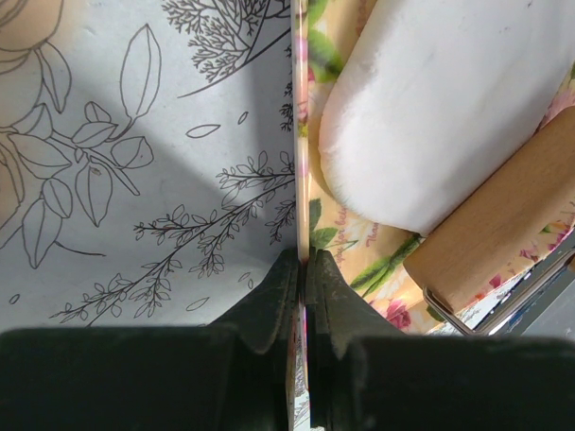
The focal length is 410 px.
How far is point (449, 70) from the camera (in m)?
0.12
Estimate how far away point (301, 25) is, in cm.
9.6
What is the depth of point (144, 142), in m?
0.10
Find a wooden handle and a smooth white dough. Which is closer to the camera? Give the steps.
Wooden handle: at (473, 244), depth: about 17.1 cm
Smooth white dough: at (470, 43), depth: about 12.3 cm
Comparison: 12.3 < 17.1
Answer: smooth white dough
